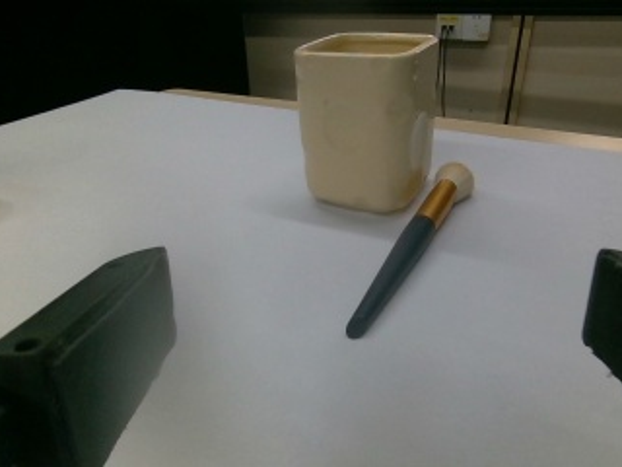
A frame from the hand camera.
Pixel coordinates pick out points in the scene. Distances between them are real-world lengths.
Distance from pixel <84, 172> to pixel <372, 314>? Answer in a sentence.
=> Pixel <84, 172> lies at a distance from pixel <372, 314> of about 332 millimetres.
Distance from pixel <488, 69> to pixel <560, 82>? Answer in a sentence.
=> Pixel <488, 69> lies at a distance from pixel <560, 82> of about 226 millimetres.
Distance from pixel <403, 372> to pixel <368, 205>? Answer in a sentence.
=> Pixel <403, 372> lies at a distance from pixel <368, 205> of about 136 millimetres.
